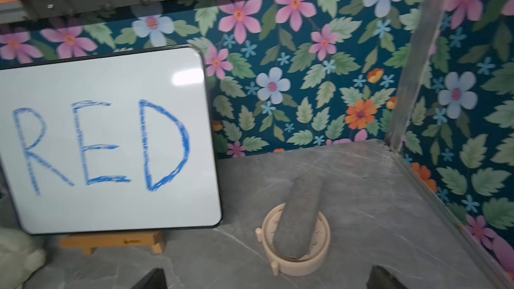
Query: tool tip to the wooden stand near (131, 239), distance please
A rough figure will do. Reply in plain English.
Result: Distance is 40 cm.
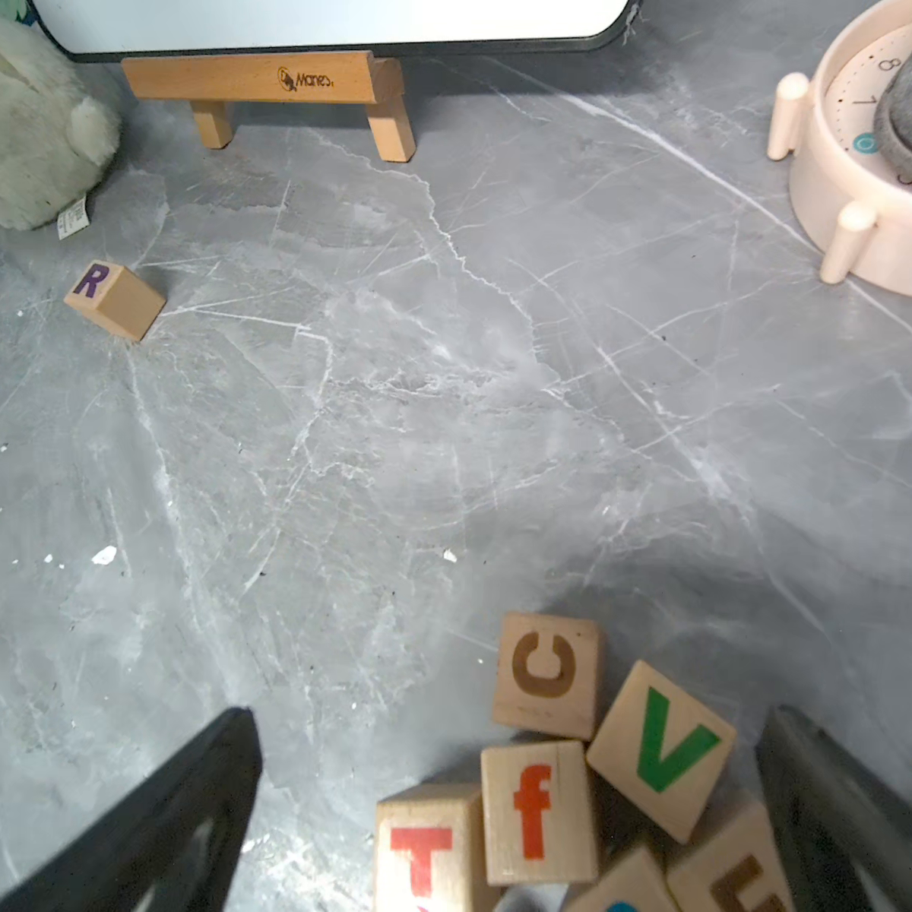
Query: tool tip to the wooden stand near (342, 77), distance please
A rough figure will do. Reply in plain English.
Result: Distance is 29 cm.
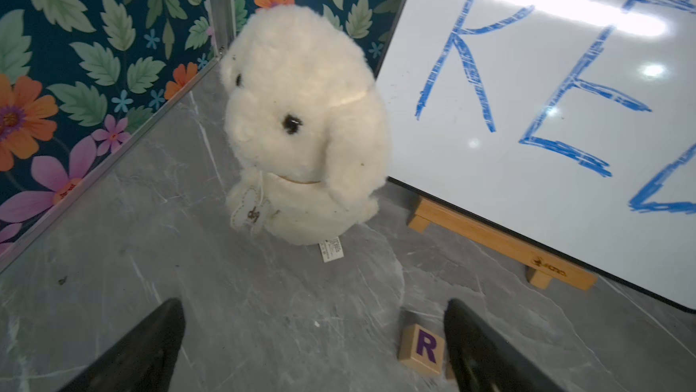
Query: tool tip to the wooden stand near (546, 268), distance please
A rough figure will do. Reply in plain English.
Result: Distance is 32 cm.
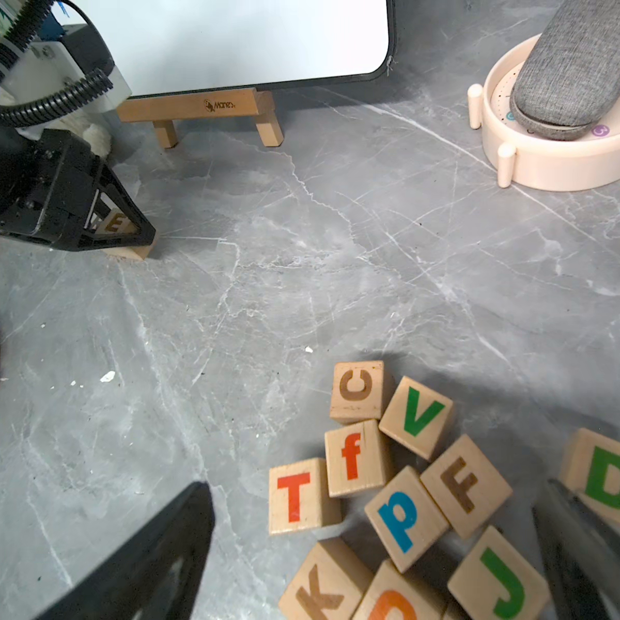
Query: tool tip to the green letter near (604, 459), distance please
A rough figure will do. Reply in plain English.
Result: Distance is 12 cm.
